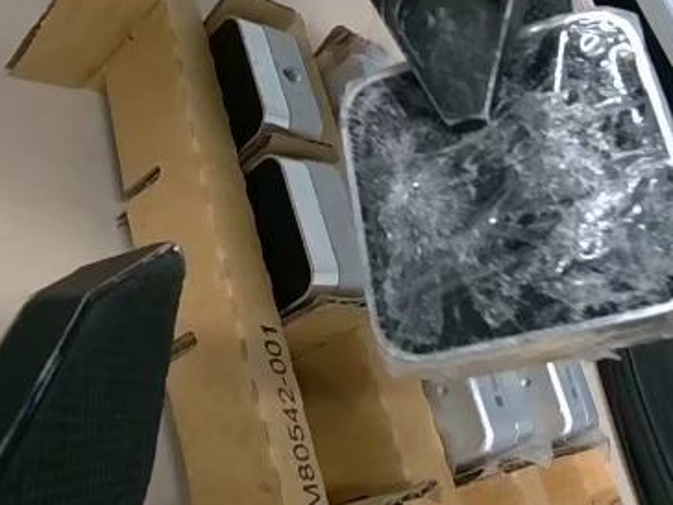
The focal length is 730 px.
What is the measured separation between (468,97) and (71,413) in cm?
6.0

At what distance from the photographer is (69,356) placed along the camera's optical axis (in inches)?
2.71

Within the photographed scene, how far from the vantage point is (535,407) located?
0.22 m

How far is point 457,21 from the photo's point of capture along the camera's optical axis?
94 mm

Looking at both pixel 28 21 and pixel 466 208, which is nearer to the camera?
pixel 466 208

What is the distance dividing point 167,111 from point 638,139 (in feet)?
0.44

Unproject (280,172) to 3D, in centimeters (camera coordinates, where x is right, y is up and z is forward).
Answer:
(-1.4, 2.1, 18.7)

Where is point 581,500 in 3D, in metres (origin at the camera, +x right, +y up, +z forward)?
(0.078, -0.078, 0.231)

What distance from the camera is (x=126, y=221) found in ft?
0.67

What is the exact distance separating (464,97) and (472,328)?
0.03m

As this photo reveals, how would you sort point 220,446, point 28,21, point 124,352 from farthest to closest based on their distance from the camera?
point 28,21
point 220,446
point 124,352

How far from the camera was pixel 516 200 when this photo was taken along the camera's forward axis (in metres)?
0.09

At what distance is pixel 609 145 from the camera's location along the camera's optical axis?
9.0 centimetres

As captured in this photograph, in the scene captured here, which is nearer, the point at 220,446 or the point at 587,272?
the point at 587,272

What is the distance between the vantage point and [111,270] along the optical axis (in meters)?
0.09

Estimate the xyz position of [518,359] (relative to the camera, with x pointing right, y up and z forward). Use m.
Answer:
(0.024, -0.014, 0.096)

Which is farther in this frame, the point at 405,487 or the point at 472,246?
the point at 405,487

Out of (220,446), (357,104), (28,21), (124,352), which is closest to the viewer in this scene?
(124,352)

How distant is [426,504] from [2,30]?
171mm

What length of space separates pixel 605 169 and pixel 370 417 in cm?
11.5

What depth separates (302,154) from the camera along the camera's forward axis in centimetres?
20.0

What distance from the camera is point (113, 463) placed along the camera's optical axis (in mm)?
78

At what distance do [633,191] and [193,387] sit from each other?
119mm
